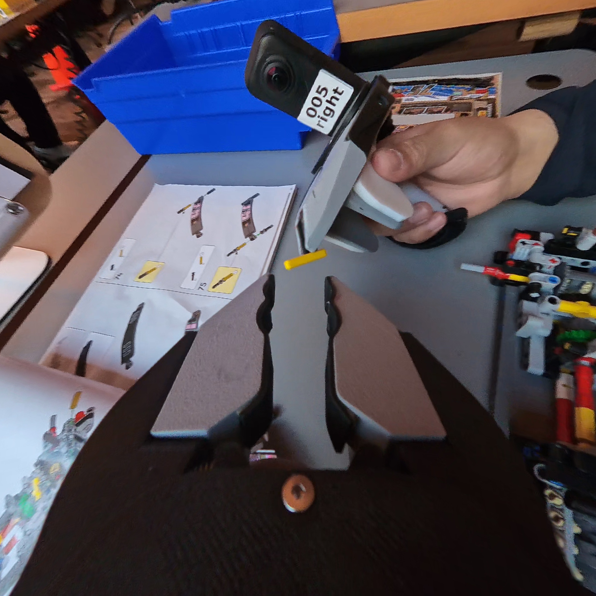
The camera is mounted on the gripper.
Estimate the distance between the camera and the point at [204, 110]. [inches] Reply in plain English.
It's roughly 13.2 inches from the lens.
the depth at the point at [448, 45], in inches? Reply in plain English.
Looks like 16.1 inches.
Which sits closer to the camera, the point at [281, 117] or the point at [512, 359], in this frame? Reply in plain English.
The point at [512, 359] is closer.
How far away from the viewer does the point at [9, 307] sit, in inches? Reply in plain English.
I'd estimate 11.9 inches.
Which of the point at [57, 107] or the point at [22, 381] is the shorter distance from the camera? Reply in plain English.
The point at [22, 381], it seems.
